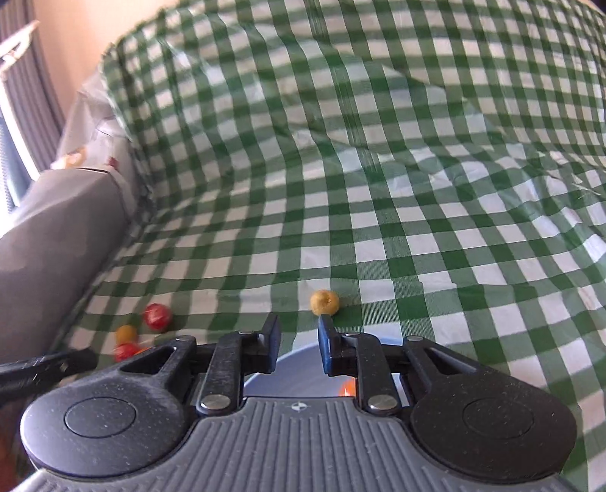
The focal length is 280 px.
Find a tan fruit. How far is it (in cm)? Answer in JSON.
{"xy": [325, 301], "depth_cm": 25.6}
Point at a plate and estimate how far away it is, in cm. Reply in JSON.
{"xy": [303, 369], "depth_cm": 20.3}
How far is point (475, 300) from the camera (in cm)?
22.9
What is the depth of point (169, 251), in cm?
38.4
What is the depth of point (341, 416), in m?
0.053
